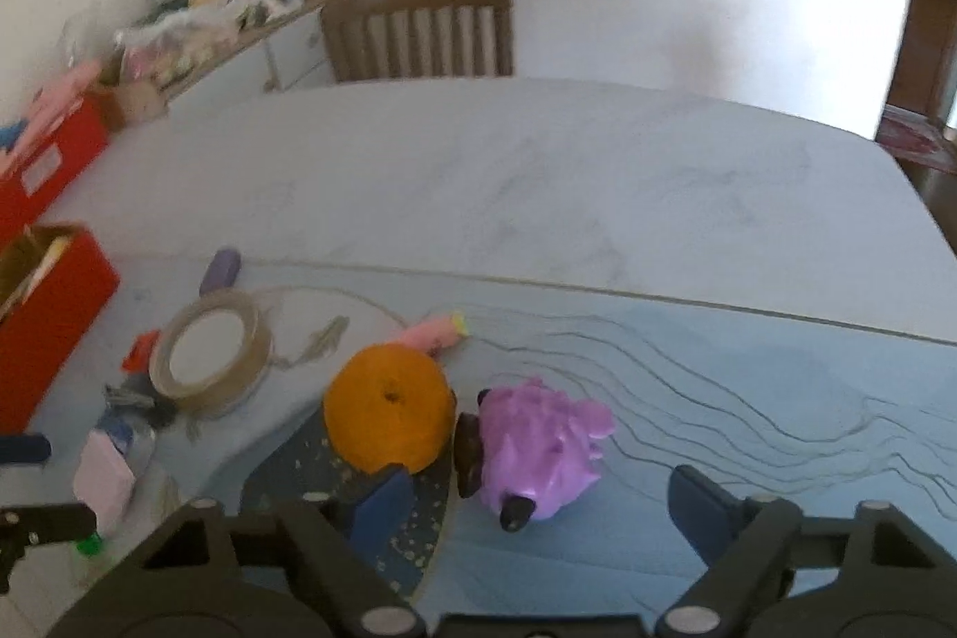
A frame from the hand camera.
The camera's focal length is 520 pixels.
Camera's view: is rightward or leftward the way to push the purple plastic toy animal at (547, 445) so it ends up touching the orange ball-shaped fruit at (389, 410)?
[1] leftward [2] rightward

[1] leftward

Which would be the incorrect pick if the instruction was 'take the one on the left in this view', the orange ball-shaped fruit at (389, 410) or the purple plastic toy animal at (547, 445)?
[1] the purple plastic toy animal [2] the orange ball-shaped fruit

[1] the purple plastic toy animal

